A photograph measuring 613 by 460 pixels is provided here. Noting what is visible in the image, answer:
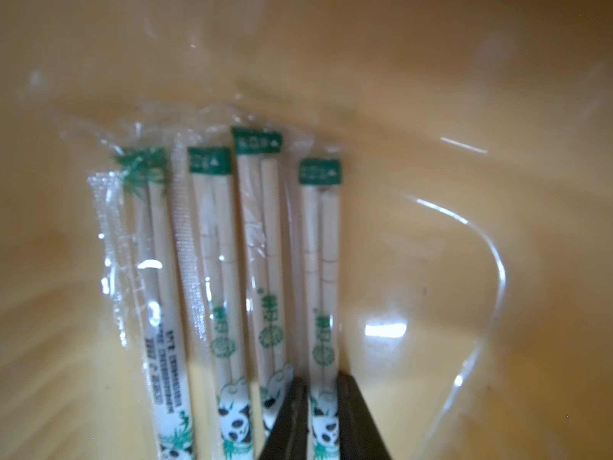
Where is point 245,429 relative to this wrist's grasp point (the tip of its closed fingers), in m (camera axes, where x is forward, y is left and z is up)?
(0.005, 0.030, -0.020)

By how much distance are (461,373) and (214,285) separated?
94 millimetres

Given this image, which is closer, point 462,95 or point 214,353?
point 462,95

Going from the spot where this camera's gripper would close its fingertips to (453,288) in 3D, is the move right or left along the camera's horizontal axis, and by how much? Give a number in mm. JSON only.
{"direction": "right", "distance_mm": 41}

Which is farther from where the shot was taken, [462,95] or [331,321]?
[331,321]

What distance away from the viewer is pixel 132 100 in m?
0.072

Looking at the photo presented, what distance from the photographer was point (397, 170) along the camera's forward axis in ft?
0.232

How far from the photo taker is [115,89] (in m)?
0.071

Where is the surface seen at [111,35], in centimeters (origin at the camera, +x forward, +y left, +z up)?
(6.6, 4.6, 4.4)

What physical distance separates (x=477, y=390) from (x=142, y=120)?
0.141m

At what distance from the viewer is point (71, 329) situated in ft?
0.326

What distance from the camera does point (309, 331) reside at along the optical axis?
0.087m

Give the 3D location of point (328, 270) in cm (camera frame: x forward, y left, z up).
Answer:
(8.1, -0.7, -1.2)

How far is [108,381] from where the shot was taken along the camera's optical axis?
4.16 inches

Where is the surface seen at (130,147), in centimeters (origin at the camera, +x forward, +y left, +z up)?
(7.6, 4.9, 2.1)

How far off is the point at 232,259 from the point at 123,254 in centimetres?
3.6

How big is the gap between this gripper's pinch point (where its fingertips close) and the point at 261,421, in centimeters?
3.5

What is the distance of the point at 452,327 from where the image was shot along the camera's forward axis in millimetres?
86

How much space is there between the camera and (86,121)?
74 millimetres

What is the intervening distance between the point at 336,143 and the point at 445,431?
115 millimetres

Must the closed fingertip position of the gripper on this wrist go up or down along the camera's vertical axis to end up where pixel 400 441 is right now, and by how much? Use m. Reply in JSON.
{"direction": "down", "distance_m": 0.032}

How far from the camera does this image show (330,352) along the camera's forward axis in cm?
8.8

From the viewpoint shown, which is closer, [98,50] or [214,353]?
[98,50]

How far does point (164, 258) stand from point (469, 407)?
0.123m

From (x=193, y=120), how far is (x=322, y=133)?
3.5 cm
